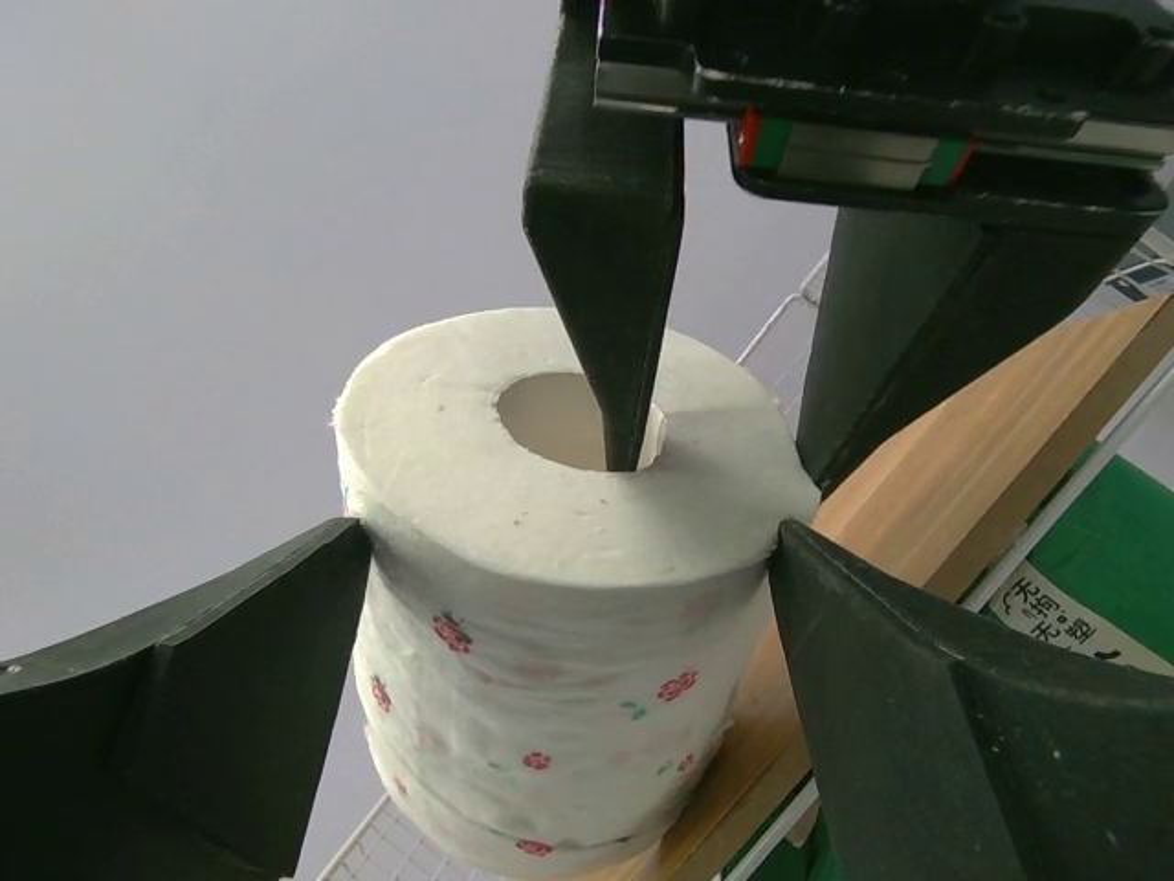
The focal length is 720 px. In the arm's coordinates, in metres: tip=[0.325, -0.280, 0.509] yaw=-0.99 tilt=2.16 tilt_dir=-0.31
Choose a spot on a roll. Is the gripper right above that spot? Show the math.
Roll: at (564, 615)
Spot straight below the gripper: (561, 539)
Error right in the image ≈ -0.009 m
Error up in the image ≈ -0.023 m
Image right, in the arm's axes = (cos(yaw), sin(yaw)) = (cos(-0.99), sin(-0.99)) = (0.549, -0.836)
Image up, in the arm's axes = (-sin(yaw), cos(yaw)) = (0.836, 0.549)
Move = error right · image right + error up · image up = -0.009 · (0.549, -0.836) + (-0.023) · (0.836, 0.549) = (-0.024, -0.005) m
Goal = tip + move = (0.325, -0.280) + (-0.024, -0.005) = (0.301, -0.285) m
Distance to move = √((-0.024)² + (-0.005)²) = 0.025 m
Lined up (within 0.02 m)? 0.025 ≥ 0.02, so no
